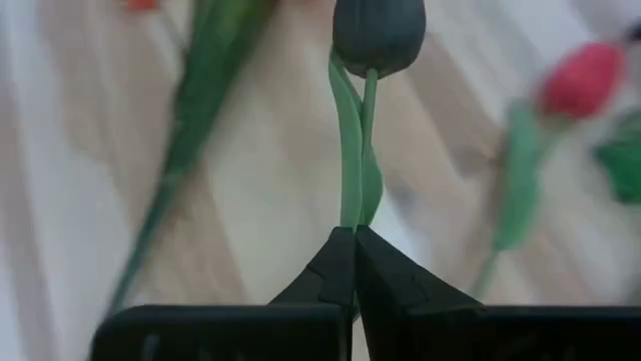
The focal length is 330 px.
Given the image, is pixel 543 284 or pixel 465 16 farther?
pixel 465 16

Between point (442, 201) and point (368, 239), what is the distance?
0.100 metres

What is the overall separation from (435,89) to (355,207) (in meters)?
0.121

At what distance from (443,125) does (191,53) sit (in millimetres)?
147

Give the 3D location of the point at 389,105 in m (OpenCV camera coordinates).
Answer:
(0.040, -0.045, 0.193)

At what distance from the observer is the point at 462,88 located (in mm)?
198

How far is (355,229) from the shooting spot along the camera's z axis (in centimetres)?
10.2

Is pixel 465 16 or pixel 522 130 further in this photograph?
pixel 465 16

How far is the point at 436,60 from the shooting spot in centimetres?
20.3

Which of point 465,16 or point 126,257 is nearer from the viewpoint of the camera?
point 126,257

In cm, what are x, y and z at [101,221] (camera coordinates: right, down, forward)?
(-11.5, 2.1, 16.8)

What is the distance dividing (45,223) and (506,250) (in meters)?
0.242

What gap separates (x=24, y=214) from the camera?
168mm

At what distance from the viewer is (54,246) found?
16.3cm

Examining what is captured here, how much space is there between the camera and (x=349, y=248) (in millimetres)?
86

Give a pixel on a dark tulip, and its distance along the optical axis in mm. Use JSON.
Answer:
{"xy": [378, 29], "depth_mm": 107}

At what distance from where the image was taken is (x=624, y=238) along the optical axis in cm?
17.5

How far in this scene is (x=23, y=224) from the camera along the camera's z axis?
0.166m
